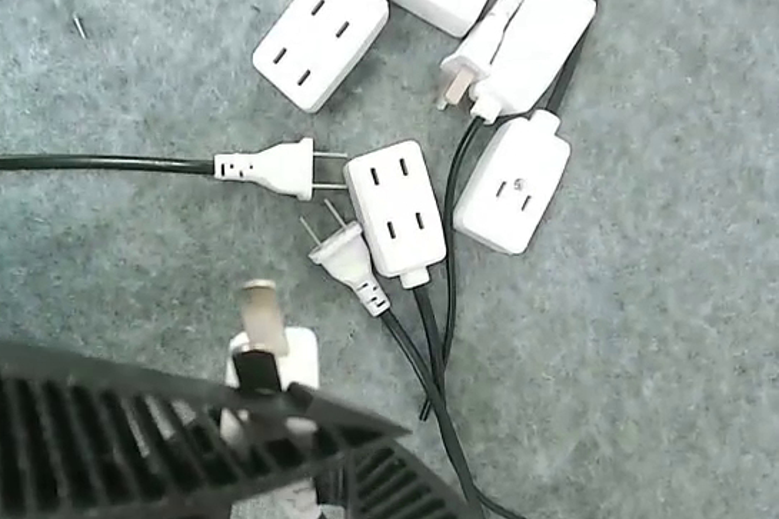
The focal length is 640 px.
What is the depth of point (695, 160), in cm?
28.4
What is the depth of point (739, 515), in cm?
30.4
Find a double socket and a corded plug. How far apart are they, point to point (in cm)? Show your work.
Double socket: pixel (399, 208), depth: about 25.7 cm
Corded plug: pixel (269, 167), depth: about 25.3 cm
Difference in the image plane: about 5.4 cm
Depth difference = 25.7 - 25.3 = 0.4 cm
Straight-line distance = sqrt(difference in the image plane^2 + depth difference^2) = sqrt(5.4^2 + 0.4^2) = 5.4 cm
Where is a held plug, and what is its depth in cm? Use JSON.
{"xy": [272, 363], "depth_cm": 11.2}
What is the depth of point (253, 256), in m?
0.27
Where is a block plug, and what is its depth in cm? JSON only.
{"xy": [526, 33], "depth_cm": 25.1}
